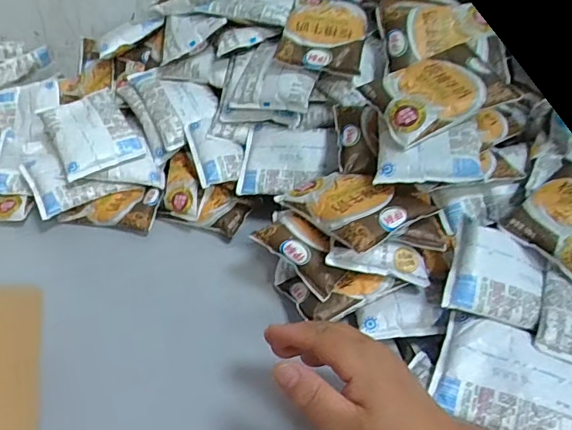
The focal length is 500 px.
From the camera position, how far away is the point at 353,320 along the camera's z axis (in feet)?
1.569

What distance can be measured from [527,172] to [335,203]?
21.9cm

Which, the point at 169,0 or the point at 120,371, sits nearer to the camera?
the point at 120,371

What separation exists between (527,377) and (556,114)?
287mm

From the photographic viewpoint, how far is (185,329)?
0.516 metres

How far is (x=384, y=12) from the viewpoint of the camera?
1.822ft

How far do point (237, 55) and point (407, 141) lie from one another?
27.4cm

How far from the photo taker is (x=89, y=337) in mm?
511

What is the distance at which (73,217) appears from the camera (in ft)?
2.033

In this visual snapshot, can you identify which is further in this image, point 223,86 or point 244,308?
point 223,86

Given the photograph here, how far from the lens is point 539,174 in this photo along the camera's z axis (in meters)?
0.508

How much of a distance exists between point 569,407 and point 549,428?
0.082 feet

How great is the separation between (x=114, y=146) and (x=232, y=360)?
12.31 inches

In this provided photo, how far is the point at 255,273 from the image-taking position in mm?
549

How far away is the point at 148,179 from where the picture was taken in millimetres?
628

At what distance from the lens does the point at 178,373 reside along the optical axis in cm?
46.4

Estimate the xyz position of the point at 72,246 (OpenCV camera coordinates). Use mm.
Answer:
(-259, 38, 605)

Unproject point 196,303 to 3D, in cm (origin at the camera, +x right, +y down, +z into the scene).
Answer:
(-9.7, 9.6, 54.3)

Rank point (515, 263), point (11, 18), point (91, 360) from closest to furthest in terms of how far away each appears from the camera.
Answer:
point (515, 263)
point (91, 360)
point (11, 18)

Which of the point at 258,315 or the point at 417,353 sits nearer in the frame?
the point at 417,353

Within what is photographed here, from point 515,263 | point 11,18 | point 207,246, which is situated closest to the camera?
point 515,263

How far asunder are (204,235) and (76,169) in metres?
0.171

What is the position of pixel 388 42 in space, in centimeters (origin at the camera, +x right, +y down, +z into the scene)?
(11.2, -18.8, 54.4)
